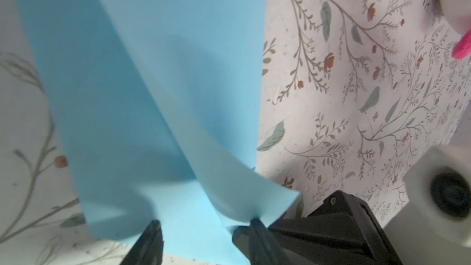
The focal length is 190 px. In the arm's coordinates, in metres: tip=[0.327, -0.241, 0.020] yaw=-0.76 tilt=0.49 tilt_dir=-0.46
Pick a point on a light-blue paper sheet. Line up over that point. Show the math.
Light-blue paper sheet: pixel (146, 31)
Spot straight below the gripper: (190, 206)
Error right in the picture ≈ -0.016 m
Error up in the picture ≈ 0.087 m
Picture right, in the arm's axes = (cos(yaw), sin(yaw)) = (cos(-0.76), sin(-0.76)) = (0.725, -0.689)
Picture up, in the arm's axes = (-sin(yaw), cos(yaw)) = (0.689, 0.725)
Move = error right × picture right + error up × picture up = -0.016 × (0.725, -0.689) + 0.087 × (0.689, 0.725) = (0.048, 0.074) m
Goal = tip + move = (0.327, -0.241) + (0.048, 0.074) = (0.375, -0.167) m
Length of the move = √(0.048² + 0.074²) = 0.088 m
Lined up before the move (within 0.02 m)? 0.088 ≥ 0.02, so no
